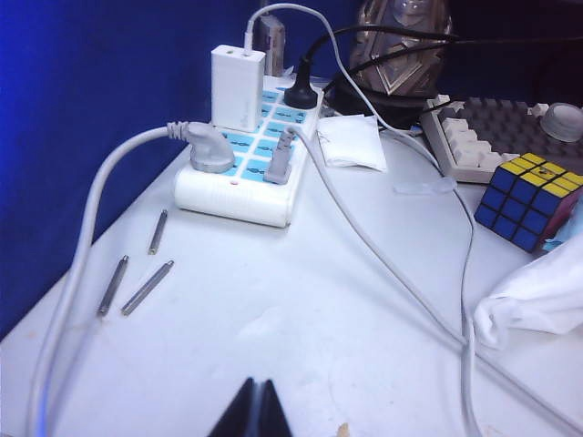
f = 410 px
Question: Compute the distance from the fingertips to the puzzle cube at (531, 200). (in millimetres) No need to be exact.
Answer: 314 millimeters.

Question: How much left-right adjustment before the fingers are lined up with the white power strip at (241, 173) (millimetres)? No need to be exact.
Answer: Left: 40 millimeters.

Question: How far must I push the gripper forward so the fingertips line up with the white power strip at (241, 173) (millimetres)? No need to be exact.
Answer: 245 millimeters.

